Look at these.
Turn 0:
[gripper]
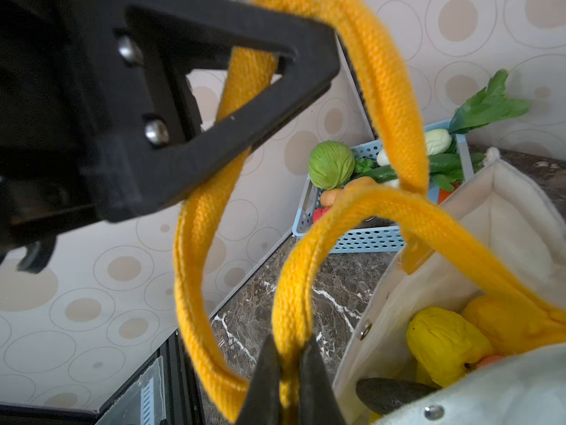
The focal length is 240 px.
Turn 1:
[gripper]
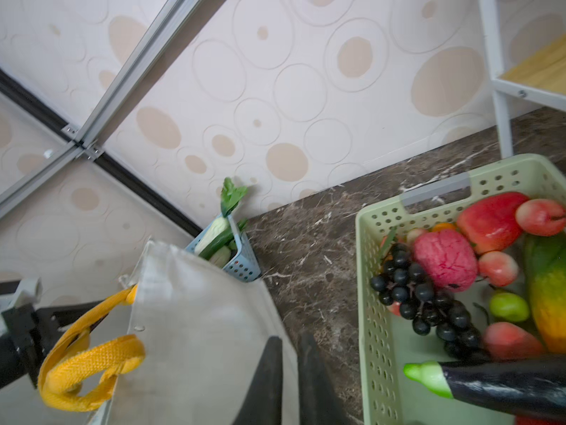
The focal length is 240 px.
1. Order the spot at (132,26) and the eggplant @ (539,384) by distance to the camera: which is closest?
Closer: the eggplant @ (539,384)
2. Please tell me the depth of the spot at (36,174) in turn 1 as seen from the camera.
Maybe 54.6 centimetres.
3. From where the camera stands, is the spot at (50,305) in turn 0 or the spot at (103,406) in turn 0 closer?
The spot at (50,305) in turn 0.
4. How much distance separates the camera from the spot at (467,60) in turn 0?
Depth: 37.6 centimetres.
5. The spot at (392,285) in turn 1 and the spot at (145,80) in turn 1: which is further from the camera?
That would be the spot at (145,80) in turn 1.
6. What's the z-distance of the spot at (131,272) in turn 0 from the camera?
Estimated at 51.3 centimetres.
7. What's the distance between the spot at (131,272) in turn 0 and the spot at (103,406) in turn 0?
Roughly 36.6 centimetres.
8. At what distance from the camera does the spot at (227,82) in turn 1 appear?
I'd say 46.8 centimetres.
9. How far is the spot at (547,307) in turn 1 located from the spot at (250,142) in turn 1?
I get 52.5 centimetres.
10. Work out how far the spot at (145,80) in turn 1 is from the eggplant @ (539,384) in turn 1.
Best guess: 68.9 centimetres.
